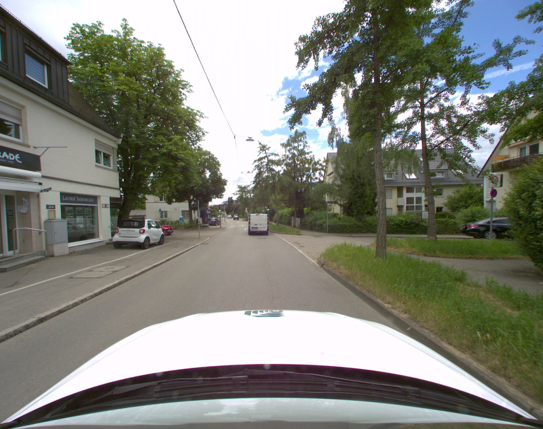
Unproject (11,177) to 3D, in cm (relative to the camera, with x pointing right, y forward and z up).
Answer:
(-912, 793, 130)

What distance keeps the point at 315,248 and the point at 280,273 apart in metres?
5.30

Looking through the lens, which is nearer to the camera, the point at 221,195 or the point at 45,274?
the point at 45,274

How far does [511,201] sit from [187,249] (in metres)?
12.0

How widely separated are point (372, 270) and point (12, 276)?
9330 millimetres

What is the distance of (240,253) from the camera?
33.5ft

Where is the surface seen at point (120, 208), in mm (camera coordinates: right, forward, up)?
(-11843, 18025, 434)

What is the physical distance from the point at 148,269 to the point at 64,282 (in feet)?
6.99

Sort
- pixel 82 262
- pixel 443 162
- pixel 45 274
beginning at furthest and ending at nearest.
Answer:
pixel 443 162, pixel 82 262, pixel 45 274

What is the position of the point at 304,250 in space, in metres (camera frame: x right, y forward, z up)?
(1.52, 11.10, -1.67)

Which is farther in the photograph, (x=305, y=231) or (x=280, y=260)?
(x=305, y=231)

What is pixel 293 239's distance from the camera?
16.7 metres

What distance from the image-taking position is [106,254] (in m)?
9.73

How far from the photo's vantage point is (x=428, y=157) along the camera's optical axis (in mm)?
11383

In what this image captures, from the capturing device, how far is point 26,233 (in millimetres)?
8581

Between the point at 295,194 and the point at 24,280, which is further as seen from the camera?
the point at 295,194

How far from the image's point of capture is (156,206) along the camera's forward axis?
4187 cm

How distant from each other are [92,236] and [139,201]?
8040mm

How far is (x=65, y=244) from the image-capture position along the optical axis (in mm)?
9791

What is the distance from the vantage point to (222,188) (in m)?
32.1

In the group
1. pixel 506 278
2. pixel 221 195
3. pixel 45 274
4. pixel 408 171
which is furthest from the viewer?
pixel 221 195

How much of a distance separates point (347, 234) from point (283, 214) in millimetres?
19275

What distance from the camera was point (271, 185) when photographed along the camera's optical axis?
84.4 feet
